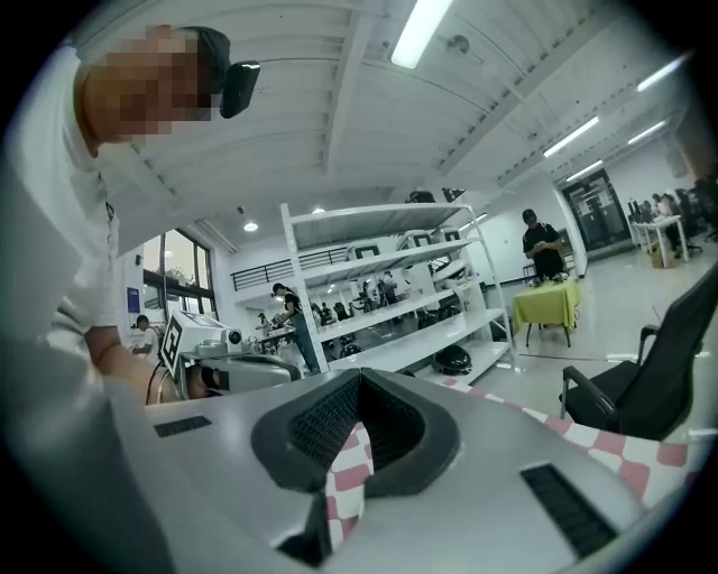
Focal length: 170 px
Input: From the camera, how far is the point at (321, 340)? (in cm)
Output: roughly 104.4 cm
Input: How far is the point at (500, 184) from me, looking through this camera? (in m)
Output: roughly 2.934 m
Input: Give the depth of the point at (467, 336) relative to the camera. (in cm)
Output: roughly 206.9 cm
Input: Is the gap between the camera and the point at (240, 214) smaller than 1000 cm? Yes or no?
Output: yes
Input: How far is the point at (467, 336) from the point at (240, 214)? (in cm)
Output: roughly 678.2 cm
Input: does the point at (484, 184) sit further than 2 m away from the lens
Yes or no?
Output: yes
